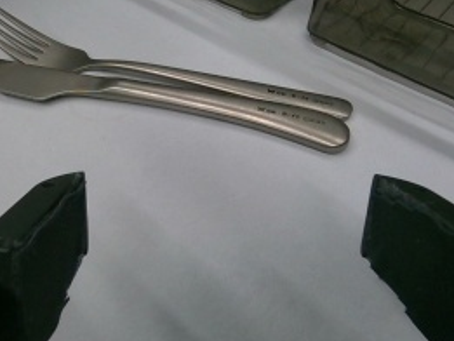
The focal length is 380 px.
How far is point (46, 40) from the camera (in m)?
0.204
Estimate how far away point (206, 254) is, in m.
0.129
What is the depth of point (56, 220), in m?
0.072
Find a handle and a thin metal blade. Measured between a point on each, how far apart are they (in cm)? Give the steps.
Handle: at (312, 127), depth ≈ 15.7 cm
Thin metal blade: at (25, 82), depth ≈ 18.2 cm
Difference across the image ≈ 13.2 cm
Depth difference = 18.2 - 15.7 = 2.5 cm
Distance = sqrt(difference across the image^2 + depth difference^2) = sqrt(13.2^2 + 2.5^2) = 13.4 cm
